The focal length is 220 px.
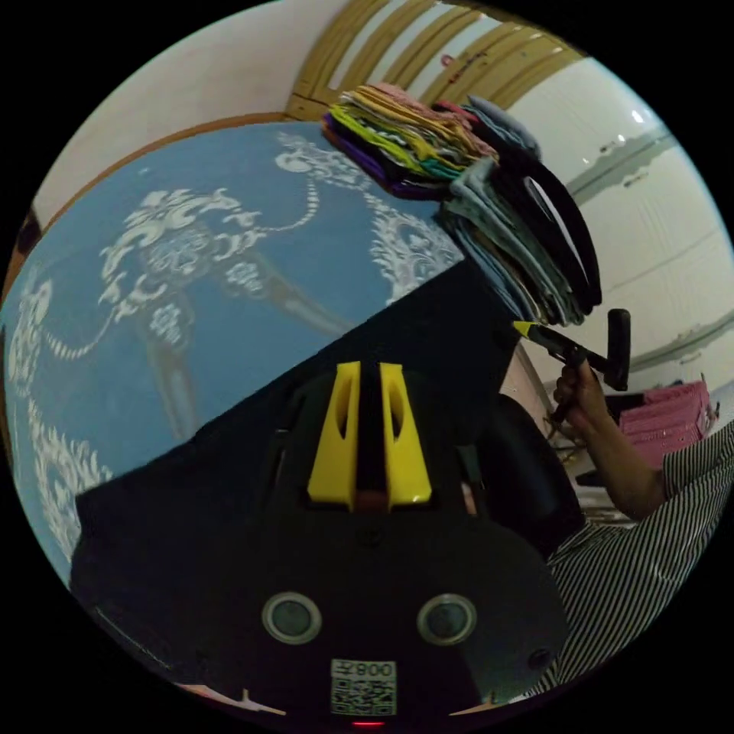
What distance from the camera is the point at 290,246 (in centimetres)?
24.0

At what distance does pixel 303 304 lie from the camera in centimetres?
23.0

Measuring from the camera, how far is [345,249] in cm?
27.4

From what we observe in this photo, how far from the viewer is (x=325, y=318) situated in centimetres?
23.7

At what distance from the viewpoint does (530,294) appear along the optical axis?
37.2 cm

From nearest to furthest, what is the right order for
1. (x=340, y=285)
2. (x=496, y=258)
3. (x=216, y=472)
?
(x=216, y=472)
(x=340, y=285)
(x=496, y=258)

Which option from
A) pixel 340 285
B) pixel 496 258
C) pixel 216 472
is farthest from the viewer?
pixel 496 258

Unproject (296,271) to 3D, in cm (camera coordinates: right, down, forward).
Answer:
(-9.1, -12.6, 23.6)

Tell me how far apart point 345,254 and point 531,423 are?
1.321 ft

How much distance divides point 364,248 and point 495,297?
300mm

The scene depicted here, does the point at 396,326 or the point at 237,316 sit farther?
the point at 396,326

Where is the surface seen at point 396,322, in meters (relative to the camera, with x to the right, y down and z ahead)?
(0.034, -0.067, 0.272)

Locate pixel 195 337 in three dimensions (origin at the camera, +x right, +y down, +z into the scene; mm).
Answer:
(-178, -37, 173)

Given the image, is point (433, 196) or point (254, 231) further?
point (433, 196)

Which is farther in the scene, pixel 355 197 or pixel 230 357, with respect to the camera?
pixel 355 197

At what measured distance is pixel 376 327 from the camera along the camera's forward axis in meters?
0.259

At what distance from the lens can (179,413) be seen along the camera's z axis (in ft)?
0.501

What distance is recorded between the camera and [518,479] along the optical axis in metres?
0.258

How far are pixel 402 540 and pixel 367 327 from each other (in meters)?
0.233

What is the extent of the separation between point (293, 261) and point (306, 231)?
0.209 feet

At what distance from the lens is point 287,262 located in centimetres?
23.4

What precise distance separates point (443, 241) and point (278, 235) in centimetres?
32.9

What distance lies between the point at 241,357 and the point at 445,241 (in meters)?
0.442
